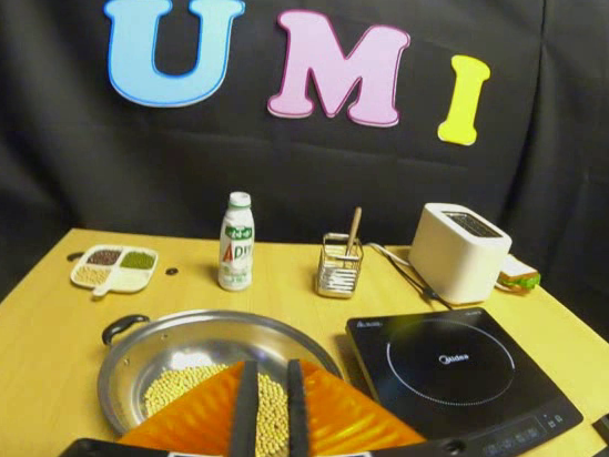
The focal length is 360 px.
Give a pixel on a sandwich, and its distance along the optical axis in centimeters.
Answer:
(518,277), 71.5 centimeters

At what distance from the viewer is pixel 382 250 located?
883mm

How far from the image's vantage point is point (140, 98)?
71.5cm

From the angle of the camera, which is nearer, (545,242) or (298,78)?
(298,78)

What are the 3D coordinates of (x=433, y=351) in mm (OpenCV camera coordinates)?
(197, 213, 486)

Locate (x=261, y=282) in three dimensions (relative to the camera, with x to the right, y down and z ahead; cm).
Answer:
(-8.7, 12.6, 71.4)

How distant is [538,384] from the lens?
39.6cm

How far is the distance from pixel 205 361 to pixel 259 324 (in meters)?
0.100

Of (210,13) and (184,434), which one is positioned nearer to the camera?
(184,434)

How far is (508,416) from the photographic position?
0.349 m

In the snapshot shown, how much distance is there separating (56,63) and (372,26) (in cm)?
80.3

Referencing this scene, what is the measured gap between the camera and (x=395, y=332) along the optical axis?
0.524 meters

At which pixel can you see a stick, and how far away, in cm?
(356, 223), 74.9 cm

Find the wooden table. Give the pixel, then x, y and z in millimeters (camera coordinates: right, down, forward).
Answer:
[29, 372], at (-381, 248, 353)

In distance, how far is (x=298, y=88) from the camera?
0.808 meters

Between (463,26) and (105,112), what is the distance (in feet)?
3.352

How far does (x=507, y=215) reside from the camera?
1.104 meters

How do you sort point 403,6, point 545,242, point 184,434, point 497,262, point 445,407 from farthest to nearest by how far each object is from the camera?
point 545,242 → point 403,6 → point 497,262 → point 445,407 → point 184,434

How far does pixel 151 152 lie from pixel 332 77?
50.0 cm

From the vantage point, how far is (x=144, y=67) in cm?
68.5

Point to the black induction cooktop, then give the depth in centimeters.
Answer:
(462, 366), 45.1 centimeters

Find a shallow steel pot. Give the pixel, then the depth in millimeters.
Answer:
(185,343), 469 millimeters

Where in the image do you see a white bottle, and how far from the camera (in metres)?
[235,241], 0.627 metres
